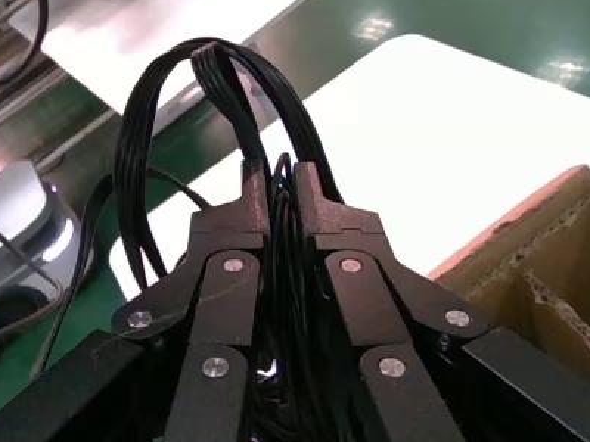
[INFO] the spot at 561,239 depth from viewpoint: 35 cm
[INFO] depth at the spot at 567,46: 190 cm
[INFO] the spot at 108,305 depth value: 192 cm
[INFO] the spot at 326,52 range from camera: 239 cm
